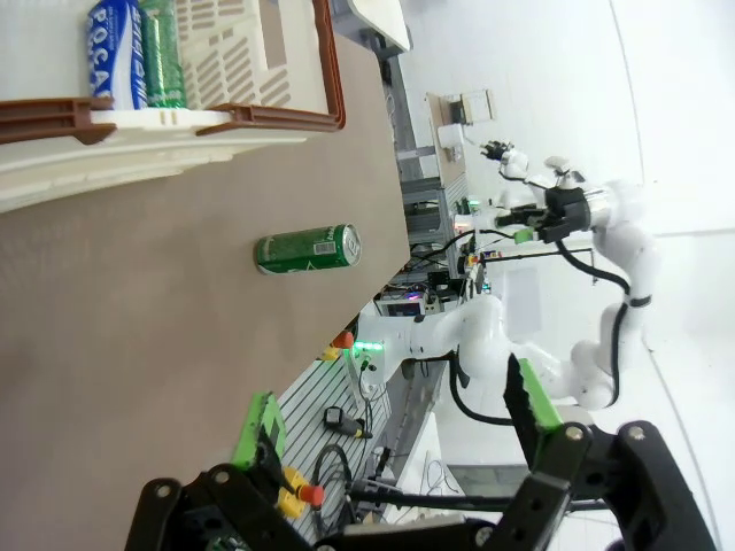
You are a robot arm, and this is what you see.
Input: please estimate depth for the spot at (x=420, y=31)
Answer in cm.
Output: 392.5 cm.
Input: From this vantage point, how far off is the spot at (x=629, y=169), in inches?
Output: 138.0 in.
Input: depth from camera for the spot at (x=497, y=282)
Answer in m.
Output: 3.213 m.
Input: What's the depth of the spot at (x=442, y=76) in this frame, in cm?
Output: 400.0 cm.
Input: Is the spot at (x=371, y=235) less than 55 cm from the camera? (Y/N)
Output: N.
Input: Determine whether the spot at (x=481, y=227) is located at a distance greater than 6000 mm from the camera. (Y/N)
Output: N.
